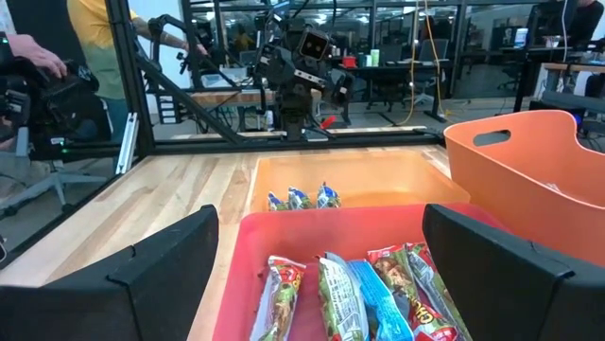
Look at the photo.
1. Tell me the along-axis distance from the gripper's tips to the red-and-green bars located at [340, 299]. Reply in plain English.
Ignoring sideways offset, the red-and-green bars located at [340, 299] is ahead of the fingertips along the gripper's axis by 10.8 centimeters.
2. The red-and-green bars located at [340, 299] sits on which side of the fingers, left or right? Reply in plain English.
From the hand's current position, the red-and-green bars located at [340, 299] is to the right.
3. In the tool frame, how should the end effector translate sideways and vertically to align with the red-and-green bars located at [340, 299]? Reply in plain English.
Aligning the claw with the red-and-green bars located at [340, 299] in the tool frame takes 2.2 centimeters right and 13.6 centimeters down.
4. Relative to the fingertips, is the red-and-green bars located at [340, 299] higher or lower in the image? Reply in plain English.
In the image, the red-and-green bars located at [340, 299] appears lower than the fingertips.
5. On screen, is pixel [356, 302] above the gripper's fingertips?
No.
